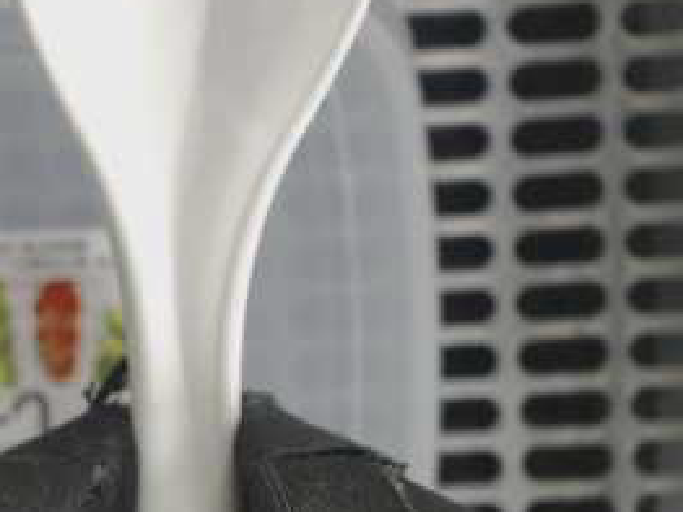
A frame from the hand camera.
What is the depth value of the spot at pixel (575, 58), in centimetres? 43.9 centimetres, roughly.
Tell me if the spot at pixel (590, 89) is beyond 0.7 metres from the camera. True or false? False
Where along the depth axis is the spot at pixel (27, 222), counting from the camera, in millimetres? I'd estimate 348 millimetres.
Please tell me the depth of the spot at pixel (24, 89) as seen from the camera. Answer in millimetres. About 347 millimetres.
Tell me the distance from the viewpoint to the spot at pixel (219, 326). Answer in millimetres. The camera is 159 millimetres from the spot at pixel (219, 326).
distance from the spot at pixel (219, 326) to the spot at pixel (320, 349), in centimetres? Straight line: 19.8 centimetres.
